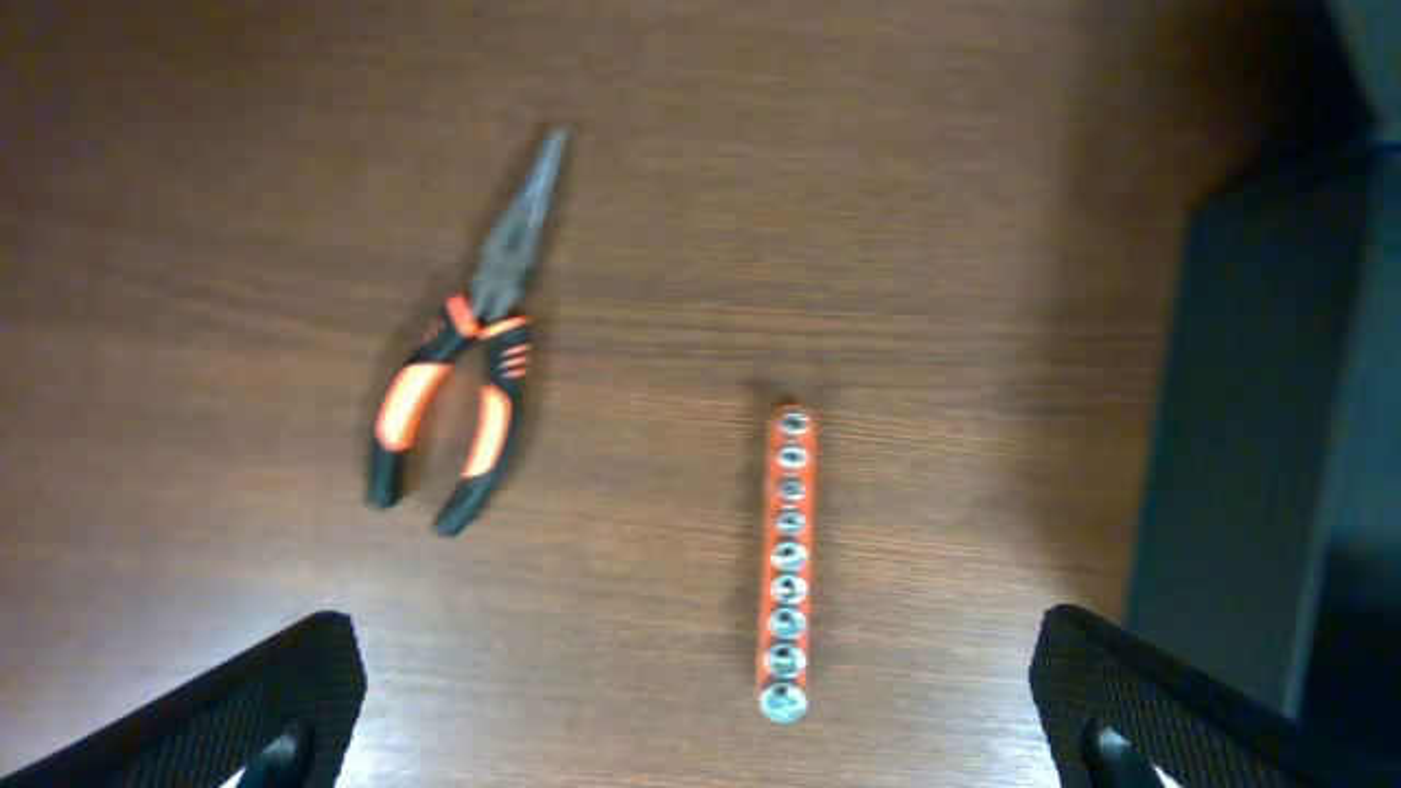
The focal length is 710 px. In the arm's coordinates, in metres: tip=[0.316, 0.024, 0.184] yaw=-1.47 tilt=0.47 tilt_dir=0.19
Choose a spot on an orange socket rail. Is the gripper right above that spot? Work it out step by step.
Orange socket rail: at (791, 469)
Spot straight below the gripper: (722, 483)
Offset right in the picture ≈ 0.027 m
Offset up in the picture ≈ 0.006 m
Picture right, in the arm's axes = (cos(yaw), sin(yaw)) = (cos(-1.47), sin(-1.47)) = (0.101, -0.995)
Picture up, in the arm's axes = (-sin(yaw), cos(yaw)) = (0.995, 0.101)
Move = offset right · picture right + offset up · picture up = 0.027 · (0.101, -0.995) + 0.006 · (0.995, 0.101) = (0.009, -0.026) m
Goal = tip + move = (0.316, 0.024) + (0.009, -0.026) = (0.325, -0.002) m
Length of the move = √(0.009² + (-0.026)²) = 0.028 m
Lined up (within 0.02 m)? 0.028 ≥ 0.02, so no
